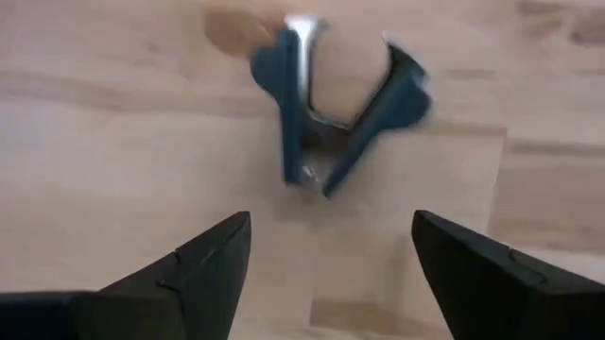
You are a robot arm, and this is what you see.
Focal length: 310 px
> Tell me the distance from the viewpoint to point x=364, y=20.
5 inches
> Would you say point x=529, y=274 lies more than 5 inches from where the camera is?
no
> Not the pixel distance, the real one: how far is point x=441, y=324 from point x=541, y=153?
3 inches
